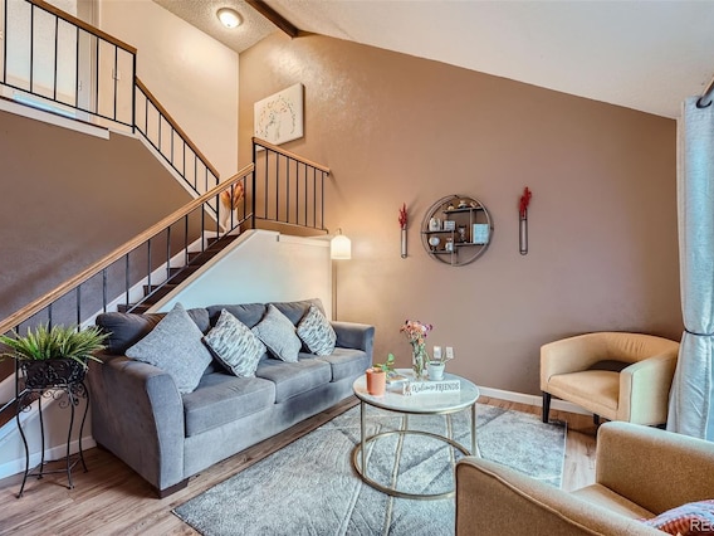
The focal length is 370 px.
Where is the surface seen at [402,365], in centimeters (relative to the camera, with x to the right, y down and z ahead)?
(52, 109, 408)

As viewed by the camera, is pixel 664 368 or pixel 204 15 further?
pixel 204 15

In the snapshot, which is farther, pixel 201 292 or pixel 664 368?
pixel 201 292

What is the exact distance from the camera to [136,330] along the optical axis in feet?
8.12

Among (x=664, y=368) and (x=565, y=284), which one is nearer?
(x=664, y=368)

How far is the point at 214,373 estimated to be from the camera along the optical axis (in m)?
2.74

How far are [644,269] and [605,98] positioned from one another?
1381 mm

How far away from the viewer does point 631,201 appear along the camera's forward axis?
9.36 feet

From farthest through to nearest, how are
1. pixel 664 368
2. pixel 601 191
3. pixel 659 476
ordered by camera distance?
pixel 601 191 → pixel 664 368 → pixel 659 476

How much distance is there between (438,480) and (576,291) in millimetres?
2012

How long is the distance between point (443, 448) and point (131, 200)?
3726mm

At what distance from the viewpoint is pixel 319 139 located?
4845 millimetres

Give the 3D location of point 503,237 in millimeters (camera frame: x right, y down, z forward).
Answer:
(1400, -292, 3430)

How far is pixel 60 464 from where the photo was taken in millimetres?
2343

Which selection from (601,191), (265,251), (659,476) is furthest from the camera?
(265,251)

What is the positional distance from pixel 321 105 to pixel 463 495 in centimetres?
479

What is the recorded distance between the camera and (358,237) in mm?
4439

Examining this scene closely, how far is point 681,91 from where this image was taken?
7.28 ft

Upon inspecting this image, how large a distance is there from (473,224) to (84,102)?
15.2 feet

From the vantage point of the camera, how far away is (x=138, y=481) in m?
2.18

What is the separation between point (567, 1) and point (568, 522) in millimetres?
2427

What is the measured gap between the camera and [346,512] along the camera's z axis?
72.7 inches

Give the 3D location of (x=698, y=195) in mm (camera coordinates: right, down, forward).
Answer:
(1879, -397, 1941)
